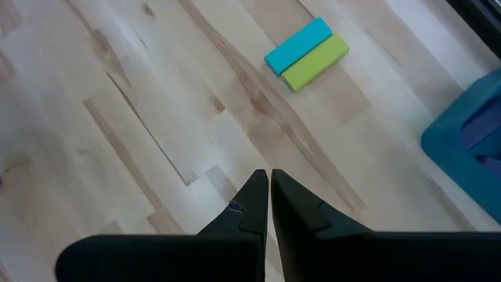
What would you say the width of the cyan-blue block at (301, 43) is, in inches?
~0.9 inches
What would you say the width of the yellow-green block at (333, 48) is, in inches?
~1.0 inches
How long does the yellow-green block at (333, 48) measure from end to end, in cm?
~7.7 centimetres
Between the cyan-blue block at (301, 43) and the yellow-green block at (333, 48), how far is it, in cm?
~3.4 centimetres
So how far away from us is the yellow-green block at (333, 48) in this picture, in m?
~0.274 metres
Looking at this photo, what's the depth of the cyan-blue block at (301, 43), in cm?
~27.6 centimetres
